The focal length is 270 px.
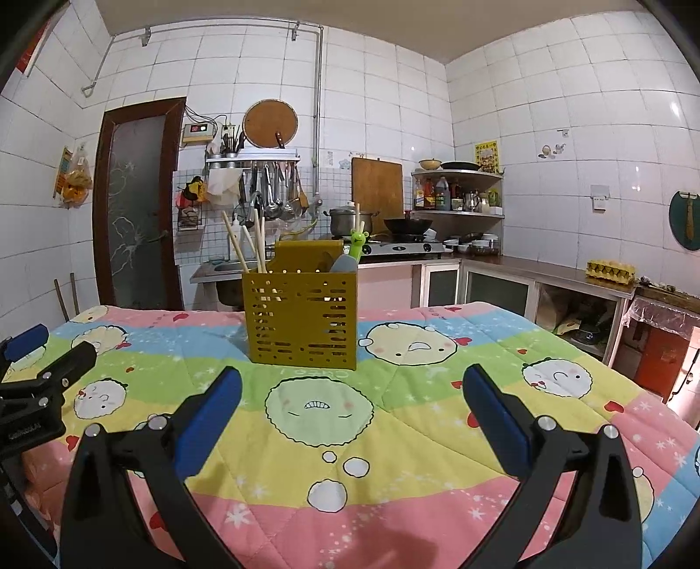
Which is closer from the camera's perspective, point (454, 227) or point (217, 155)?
point (217, 155)

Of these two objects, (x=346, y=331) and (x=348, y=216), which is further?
(x=348, y=216)

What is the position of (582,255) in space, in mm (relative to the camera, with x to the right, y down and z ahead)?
(1520, -211, 1279)

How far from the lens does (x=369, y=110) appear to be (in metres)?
1.77

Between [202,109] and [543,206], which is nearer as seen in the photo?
[202,109]

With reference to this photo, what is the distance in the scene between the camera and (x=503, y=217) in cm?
182.9

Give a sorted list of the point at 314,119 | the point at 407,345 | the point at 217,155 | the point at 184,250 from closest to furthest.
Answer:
the point at 407,345 < the point at 217,155 < the point at 184,250 < the point at 314,119

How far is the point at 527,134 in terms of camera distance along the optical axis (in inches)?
57.69

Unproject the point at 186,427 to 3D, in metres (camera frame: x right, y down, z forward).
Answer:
(-0.052, 0.044, 0.064)

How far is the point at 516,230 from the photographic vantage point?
174.9 cm

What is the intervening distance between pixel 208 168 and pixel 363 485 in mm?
1686

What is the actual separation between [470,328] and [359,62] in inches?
88.67

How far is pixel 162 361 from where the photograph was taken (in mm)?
324

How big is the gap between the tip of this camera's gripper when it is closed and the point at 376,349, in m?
0.28

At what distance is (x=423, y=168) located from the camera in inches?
76.73

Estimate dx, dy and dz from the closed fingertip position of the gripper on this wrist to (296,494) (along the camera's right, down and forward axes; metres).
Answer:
(-0.041, 0.115, 0.023)

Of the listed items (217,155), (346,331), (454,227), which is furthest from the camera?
(454,227)

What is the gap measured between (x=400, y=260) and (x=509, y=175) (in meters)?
1.24

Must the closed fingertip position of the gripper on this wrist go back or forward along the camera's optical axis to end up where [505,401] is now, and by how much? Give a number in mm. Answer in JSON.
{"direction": "back", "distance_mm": 52}

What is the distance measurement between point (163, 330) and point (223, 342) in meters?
0.15

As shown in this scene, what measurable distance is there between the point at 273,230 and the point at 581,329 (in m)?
1.84

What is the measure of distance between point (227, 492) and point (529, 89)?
2.51 m

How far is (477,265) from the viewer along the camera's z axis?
1.51 metres

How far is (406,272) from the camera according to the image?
1523mm

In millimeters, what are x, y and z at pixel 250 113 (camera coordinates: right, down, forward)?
(-655, -1136, 1402)

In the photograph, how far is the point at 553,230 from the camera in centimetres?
146.0

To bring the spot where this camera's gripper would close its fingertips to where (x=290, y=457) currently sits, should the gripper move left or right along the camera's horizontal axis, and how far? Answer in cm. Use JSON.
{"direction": "left", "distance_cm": 5.2}
